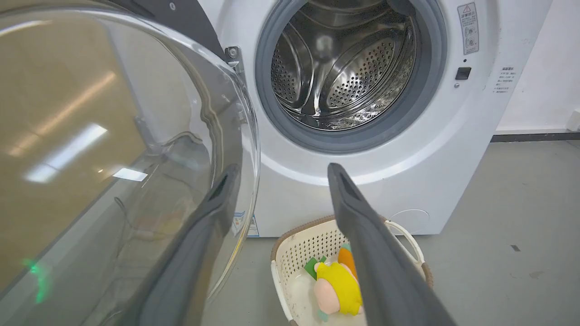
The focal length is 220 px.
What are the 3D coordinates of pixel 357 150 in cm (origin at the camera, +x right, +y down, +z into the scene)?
(15.4, -1.6, 48.8)

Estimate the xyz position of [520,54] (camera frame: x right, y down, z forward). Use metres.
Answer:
(0.386, -0.173, 0.339)

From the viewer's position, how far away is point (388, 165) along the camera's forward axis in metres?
0.502

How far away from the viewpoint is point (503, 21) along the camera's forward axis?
31.5cm

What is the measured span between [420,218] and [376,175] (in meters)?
0.205

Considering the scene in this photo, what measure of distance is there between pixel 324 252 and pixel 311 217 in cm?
10.6

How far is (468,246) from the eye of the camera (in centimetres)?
61.4

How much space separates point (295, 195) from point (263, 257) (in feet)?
0.783

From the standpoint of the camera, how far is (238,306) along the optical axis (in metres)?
0.541

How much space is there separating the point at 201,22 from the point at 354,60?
1.775 feet

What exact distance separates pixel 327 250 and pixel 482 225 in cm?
50.5

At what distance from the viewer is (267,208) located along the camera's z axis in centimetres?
58.2

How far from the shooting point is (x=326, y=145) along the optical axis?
48.6 cm

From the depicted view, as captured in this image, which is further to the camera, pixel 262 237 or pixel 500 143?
pixel 500 143

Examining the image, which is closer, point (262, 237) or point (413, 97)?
point (413, 97)

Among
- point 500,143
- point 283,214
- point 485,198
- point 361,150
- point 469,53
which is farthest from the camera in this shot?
point 500,143

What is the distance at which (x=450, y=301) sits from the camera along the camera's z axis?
50.5cm

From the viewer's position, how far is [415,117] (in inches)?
17.06

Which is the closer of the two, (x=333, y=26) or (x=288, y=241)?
(x=288, y=241)

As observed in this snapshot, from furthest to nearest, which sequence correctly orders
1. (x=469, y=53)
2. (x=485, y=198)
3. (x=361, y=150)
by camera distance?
(x=485, y=198) > (x=361, y=150) > (x=469, y=53)

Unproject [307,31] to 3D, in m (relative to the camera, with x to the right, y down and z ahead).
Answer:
(0.063, -0.399, 0.686)

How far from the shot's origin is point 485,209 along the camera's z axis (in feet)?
2.329

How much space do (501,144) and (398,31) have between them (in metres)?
0.852
